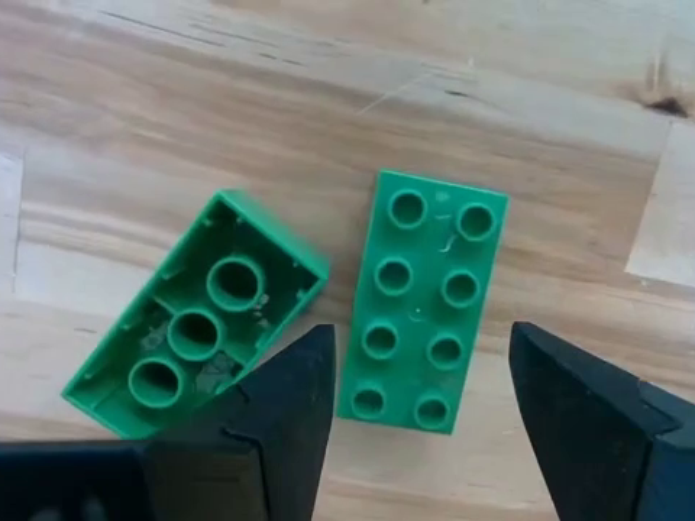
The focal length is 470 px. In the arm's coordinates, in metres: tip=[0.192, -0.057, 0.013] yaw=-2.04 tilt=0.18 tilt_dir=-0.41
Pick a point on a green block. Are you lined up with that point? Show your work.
Green block: at (437, 219)
Where the gripper would land: (426, 332)
Gap right in the picture ≈ 0.003 m
Gap up in the picture ≈ 0.027 m
Picture right, in the arm's axes = (cos(yaw), sin(yaw)) = (cos(-2.04), sin(-2.04)) = (-0.452, -0.892)
Picture up, in the arm's axes = (-sin(yaw), cos(yaw)) = (0.892, -0.452)
Move = gap right × picture right + gap up × picture up = 0.003 × (-0.452, -0.892) + 0.027 × (0.892, -0.452) = (0.023, -0.015) m
Target = tip + move = (0.192, -0.057) + (0.023, -0.015) = (0.215, -0.072) m
Distance to move = √(0.023² + (-0.015)²) = 0.027 m
Lined up (within 0.02 m)? 0.027 ≥ 0.02, so no
